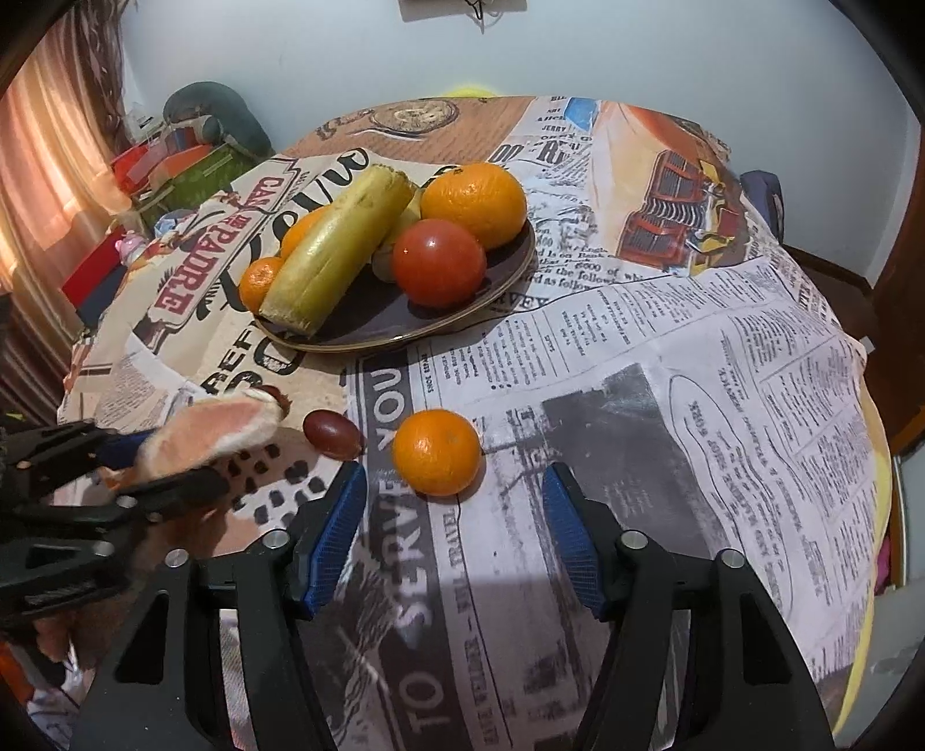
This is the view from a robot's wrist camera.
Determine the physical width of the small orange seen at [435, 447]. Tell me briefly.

The small orange seen at [435, 447] is roughly 3.3 cm across.

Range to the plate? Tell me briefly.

In camera coordinates, the plate has a depth of 20.2 cm.

